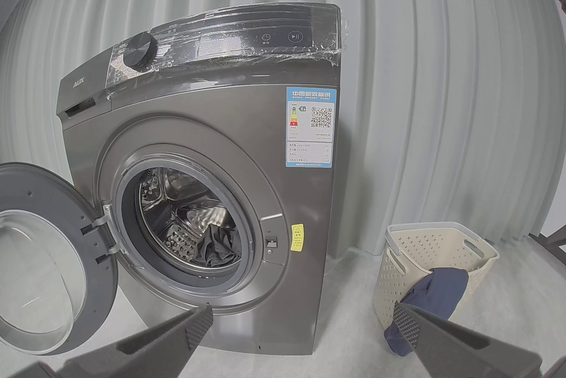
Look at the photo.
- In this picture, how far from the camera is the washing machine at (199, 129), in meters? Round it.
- About 0.25 m.
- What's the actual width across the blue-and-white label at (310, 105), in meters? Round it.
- I'd say 0.06 m.
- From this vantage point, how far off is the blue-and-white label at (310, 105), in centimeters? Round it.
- About 23 cm.
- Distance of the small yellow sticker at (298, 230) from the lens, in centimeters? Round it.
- I'd estimate 32 cm.
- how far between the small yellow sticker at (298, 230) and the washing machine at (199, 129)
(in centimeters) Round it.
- approx 22 cm
